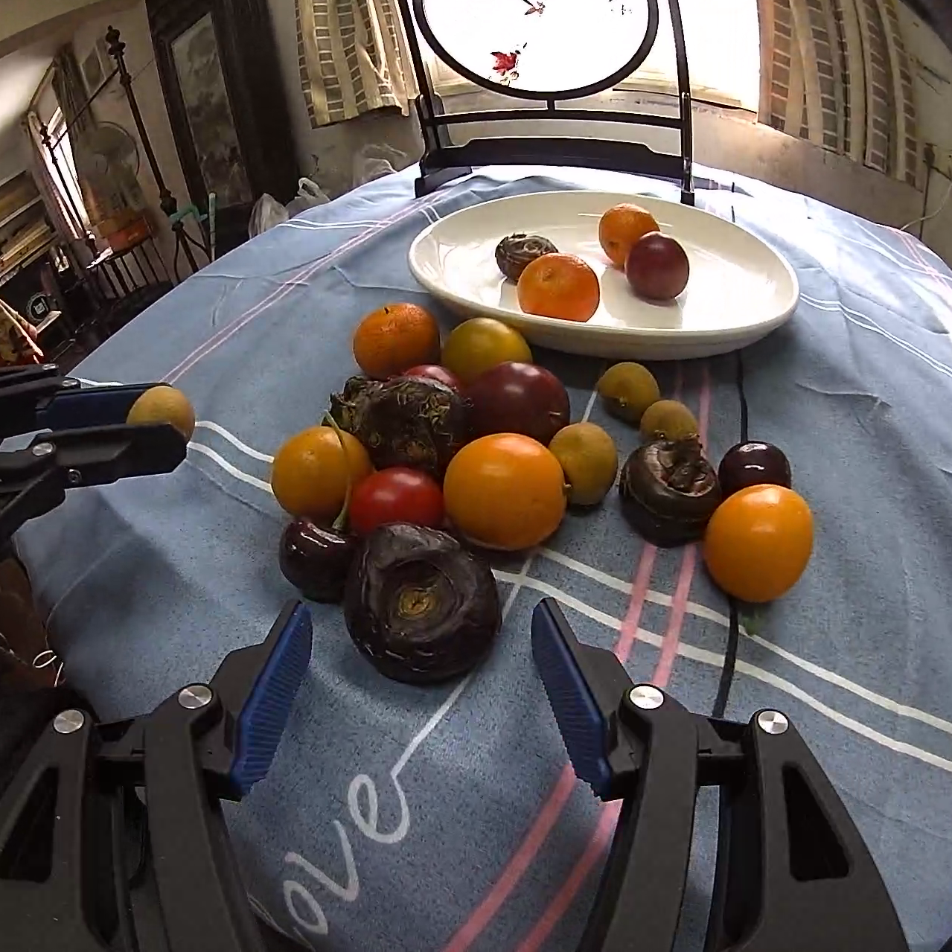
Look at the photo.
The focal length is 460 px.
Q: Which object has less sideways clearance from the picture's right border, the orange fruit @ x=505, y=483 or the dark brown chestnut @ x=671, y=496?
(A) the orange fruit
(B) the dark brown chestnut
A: (B) the dark brown chestnut
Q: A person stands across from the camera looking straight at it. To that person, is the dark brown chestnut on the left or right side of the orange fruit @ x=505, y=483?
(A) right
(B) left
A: (B) left
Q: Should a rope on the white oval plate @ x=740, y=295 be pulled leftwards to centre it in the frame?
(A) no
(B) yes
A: (B) yes
